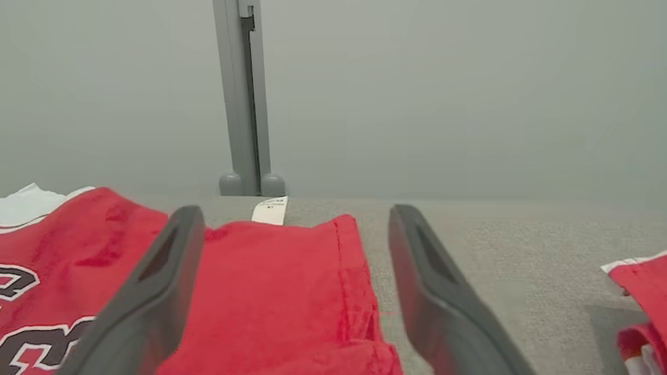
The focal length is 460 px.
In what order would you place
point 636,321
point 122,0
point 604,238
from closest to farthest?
point 636,321 < point 604,238 < point 122,0

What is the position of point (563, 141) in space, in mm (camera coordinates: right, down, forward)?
(332, -68, 699)

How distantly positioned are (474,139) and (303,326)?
51.9cm

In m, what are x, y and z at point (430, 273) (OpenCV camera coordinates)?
(0.018, 0.016, 0.090)

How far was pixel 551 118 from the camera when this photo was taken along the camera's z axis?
2.246 feet

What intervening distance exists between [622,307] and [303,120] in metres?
0.492

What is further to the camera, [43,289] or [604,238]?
[604,238]

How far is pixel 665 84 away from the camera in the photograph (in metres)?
0.658

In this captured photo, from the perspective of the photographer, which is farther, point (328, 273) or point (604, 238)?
point (604, 238)

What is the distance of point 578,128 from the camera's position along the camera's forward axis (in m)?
0.689

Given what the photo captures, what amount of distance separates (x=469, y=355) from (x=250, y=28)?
0.642 meters

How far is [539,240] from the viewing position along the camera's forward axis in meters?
0.361

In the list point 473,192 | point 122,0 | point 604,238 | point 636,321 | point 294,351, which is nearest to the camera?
point 294,351

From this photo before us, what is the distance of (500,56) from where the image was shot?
2.126 feet

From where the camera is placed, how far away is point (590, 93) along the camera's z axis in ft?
2.189

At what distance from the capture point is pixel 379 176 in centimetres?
73.5

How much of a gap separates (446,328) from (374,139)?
0.636 metres

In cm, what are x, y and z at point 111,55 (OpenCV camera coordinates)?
(-33.8, -20.1, 66.0)

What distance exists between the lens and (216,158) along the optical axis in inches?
28.80

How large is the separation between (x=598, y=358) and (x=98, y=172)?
0.743 metres

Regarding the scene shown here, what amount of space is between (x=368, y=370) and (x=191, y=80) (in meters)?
0.577

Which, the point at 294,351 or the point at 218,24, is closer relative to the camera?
the point at 294,351

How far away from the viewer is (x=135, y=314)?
0.241ft
